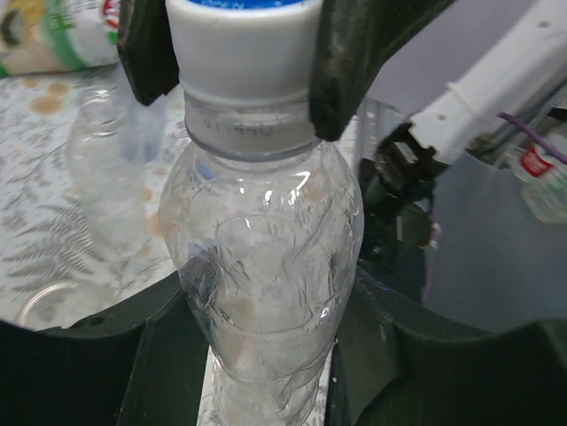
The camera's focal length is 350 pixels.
Which is the far one, the spot at pixel x=195, y=341 or the spot at pixel x=301, y=234? Answer in a sentence.
Looking at the spot at pixel x=195, y=341 and the spot at pixel x=301, y=234, the one further back is the spot at pixel x=195, y=341.

Is it the case that the spot at pixel x=73, y=194 lies farther from the camera than the spot at pixel x=58, y=107? Reply YES or NO.
NO

Please determine whether the spot at pixel x=30, y=235 is closer to the camera than the spot at pixel x=249, y=137. Reply YES or NO.
NO

What's the distance to the spot at pixel x=510, y=270 from the camera position? Answer in a sentence.
Looking through the camera, the spot at pixel x=510, y=270 is about 22.1 in away.

how far away is the spot at pixel x=301, y=234 from the spot at pixel x=30, y=235
Answer in a sentence.
The Euclidean distance from the spot at pixel x=30, y=235 to the spot at pixel x=301, y=234 measures 16.4 in.

Measure the straight-line distance from the spot at pixel x=73, y=194 to the spot at pixel x=195, y=341. Reply in plain English.
Straight-line distance, the spot at pixel x=73, y=194 to the spot at pixel x=195, y=341: 15.5 in.

